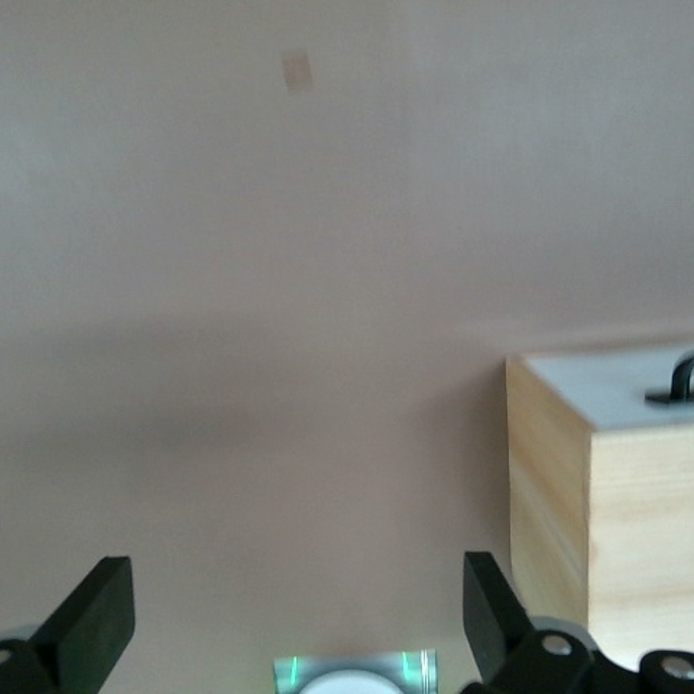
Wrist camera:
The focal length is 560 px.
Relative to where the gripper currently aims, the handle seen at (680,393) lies 25.7cm to the right and 1.2cm up.
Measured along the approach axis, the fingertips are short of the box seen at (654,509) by 20.6cm.
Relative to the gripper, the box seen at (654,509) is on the right.
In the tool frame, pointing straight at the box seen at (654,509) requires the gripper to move down.
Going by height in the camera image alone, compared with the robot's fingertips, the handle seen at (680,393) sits higher.
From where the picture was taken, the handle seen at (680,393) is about 39.9cm away.
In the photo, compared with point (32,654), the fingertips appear higher.
